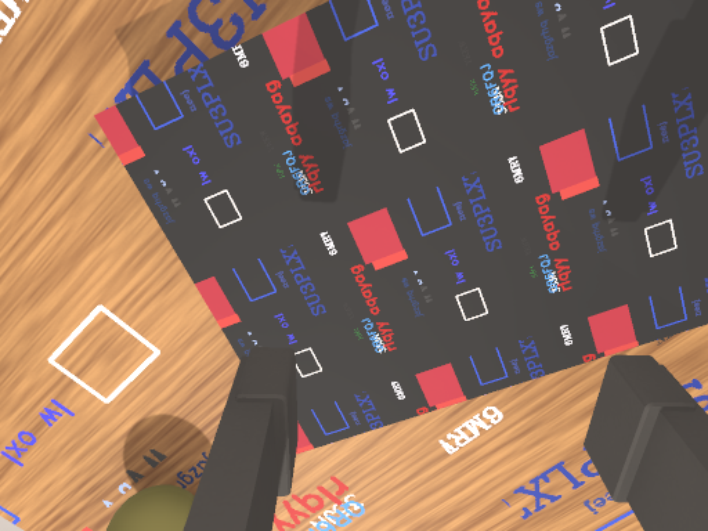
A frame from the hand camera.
Prompt: Where is the book vertically relative to where my hand is pointing, in the wrist camera image? Use cm. Leave out the unit. Positive means down.
Response: -3.3

Prompt: Distance, please: fingertips to the point at x=107, y=158. Use cm. Leave out the unit.
Response: 11.7

Prompt: Tell me how to nudge the arm so it's aiming right at the point at x=416, y=191. Use cm. Leave out the unit. Positive means left and down.
Response: [+0.4, -3.4]

Prompt: Determine the lateral and vertical displacement of the end effector required to align it with the point at x=664, y=51 in the gripper's own frame. Use cm. Leave out the unit. Positive means left and down.
Response: [-5.2, -6.7]

Prompt: How far away from the viewer does the book sit? Use cm. Leave out the unit.
Response: 13.1

